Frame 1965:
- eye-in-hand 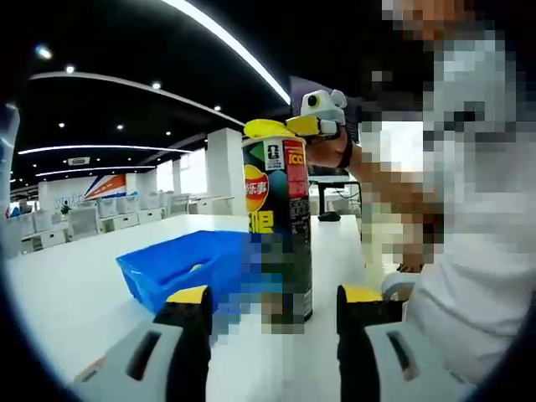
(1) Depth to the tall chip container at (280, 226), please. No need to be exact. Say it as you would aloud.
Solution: Sixteen centimetres.
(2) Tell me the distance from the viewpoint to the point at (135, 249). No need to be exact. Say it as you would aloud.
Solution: Forty-four centimetres.
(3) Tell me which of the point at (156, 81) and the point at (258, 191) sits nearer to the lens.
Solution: The point at (258, 191).
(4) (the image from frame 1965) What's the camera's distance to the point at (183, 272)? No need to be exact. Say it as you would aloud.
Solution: Thirty-one centimetres.
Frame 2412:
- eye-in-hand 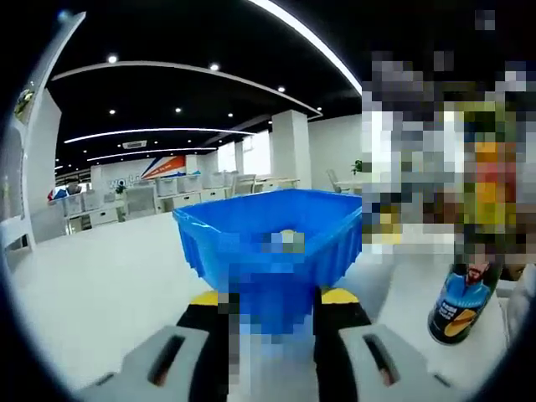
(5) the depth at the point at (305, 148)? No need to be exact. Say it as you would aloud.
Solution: Four hundred forty-five centimetres.
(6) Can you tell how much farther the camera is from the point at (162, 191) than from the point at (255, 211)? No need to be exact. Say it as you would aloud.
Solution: One hundred sixty-four centimetres.
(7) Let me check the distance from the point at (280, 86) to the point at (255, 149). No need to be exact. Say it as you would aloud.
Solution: Two hundred eighty centimetres.
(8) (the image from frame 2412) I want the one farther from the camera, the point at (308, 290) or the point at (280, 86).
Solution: The point at (280, 86).
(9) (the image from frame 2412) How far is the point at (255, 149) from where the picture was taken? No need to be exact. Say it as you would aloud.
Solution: Five hundred seventy-seven centimetres.
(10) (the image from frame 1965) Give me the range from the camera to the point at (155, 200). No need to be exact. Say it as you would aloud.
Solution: Two hundred twenty centimetres.
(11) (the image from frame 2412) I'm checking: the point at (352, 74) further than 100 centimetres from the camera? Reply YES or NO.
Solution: YES.
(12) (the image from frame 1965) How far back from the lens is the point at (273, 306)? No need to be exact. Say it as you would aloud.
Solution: Sixteen centimetres.
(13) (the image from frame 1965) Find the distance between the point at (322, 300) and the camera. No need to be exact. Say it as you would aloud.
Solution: Twenty-two centimetres.
